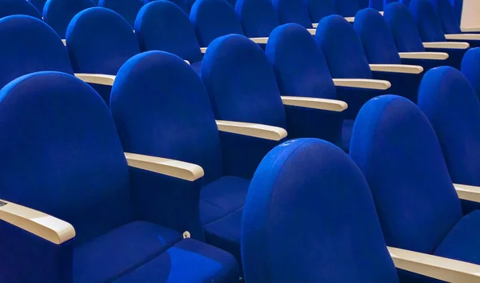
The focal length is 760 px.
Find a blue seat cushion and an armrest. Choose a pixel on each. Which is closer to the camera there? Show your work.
Blue seat cushion: pixel (222, 198), depth ~ 331.0 cm
Armrest: pixel (166, 166), depth ~ 298.1 cm
Compare the depths: 298.1 < 331.0
Closer to the camera: armrest
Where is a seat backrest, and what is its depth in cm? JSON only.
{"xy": [406, 174], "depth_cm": 274.9}
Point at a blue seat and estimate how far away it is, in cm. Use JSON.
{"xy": [187, 136], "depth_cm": 338.3}
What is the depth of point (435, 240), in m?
2.841
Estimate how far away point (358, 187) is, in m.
2.446
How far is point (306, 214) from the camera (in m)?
2.280
